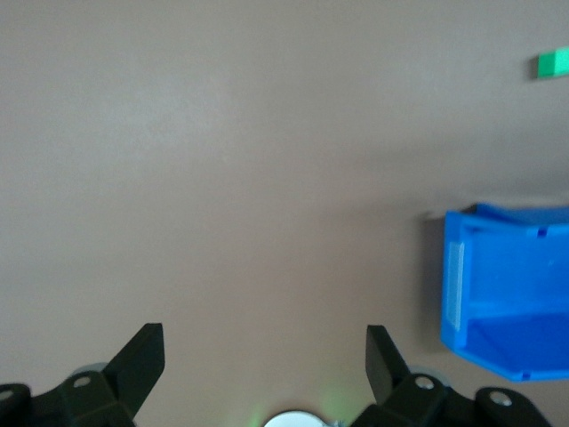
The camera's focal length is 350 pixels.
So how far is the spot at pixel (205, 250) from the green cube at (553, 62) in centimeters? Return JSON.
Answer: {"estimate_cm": 63}
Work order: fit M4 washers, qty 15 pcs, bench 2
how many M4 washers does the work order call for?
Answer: 15 pcs
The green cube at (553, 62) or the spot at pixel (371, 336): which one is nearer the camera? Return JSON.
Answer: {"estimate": "spot at pixel (371, 336)"}
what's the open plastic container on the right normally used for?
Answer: holding or sorting small parts
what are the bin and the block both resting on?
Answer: a plain grey surface
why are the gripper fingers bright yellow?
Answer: They aren't yellow, the gripper fingers are black.
